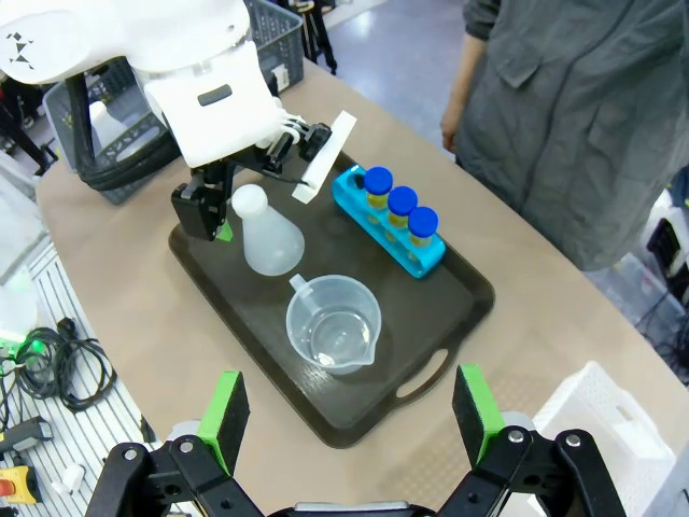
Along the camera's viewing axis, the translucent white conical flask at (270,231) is 45.2 cm out.
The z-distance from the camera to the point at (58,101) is 59.8 cm.
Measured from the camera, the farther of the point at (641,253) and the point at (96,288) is the point at (641,253).
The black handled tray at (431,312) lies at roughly 49.7 cm from the camera.
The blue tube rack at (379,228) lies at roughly 51.9 cm from the camera.
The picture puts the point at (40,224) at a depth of 156.8 cm.
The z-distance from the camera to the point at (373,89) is 186.3 cm.
